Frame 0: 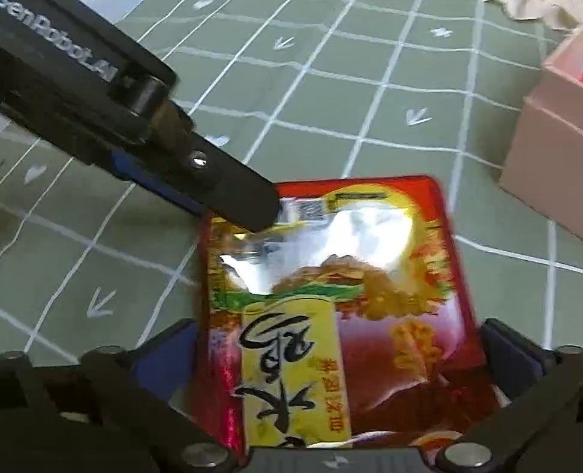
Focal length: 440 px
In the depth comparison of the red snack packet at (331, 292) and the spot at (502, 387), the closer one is the spot at (502, 387).
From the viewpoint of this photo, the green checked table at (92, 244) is 7.5 inches away.
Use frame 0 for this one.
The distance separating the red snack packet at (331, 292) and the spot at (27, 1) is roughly 4.6 inches.
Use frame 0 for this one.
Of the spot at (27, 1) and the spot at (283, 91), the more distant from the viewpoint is the spot at (283, 91).
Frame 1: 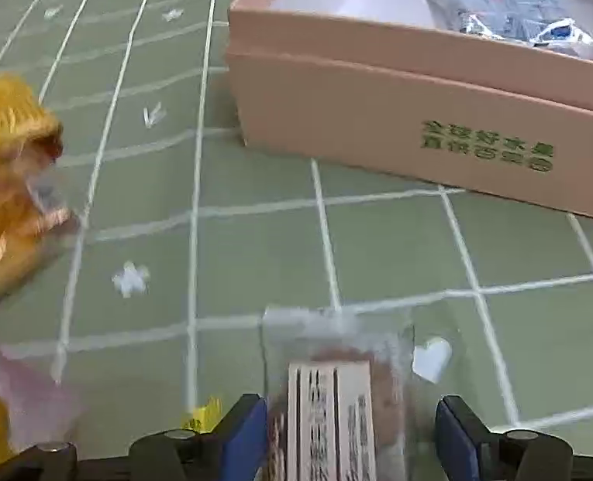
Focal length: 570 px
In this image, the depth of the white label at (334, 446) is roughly 5.4 inches.
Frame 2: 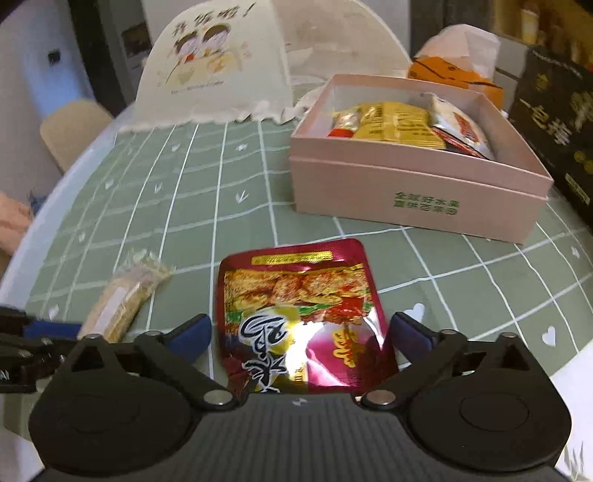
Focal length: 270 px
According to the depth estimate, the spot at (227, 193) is 9.8 inches from the camera.
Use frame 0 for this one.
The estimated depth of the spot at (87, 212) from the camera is 8.0 inches.
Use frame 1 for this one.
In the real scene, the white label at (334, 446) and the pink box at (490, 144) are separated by 4.8 inches, point to point.
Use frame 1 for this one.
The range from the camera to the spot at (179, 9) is 13.3 inches.
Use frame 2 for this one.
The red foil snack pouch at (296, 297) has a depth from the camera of 5.3 inches.
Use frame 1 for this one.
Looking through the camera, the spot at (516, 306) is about 7.2 inches away.
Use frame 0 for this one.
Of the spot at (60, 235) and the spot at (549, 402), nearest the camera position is the spot at (549, 402).
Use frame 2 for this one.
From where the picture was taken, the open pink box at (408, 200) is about 7.2 inches away.
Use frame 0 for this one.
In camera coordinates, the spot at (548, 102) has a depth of 5.6 inches.
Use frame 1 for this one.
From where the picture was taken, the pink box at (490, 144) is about 7.8 inches away.
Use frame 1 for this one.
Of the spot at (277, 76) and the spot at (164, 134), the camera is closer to the spot at (277, 76).
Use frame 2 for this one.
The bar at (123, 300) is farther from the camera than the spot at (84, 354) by 3.6 inches.
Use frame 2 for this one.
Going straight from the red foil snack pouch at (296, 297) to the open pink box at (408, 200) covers 4.2 inches.
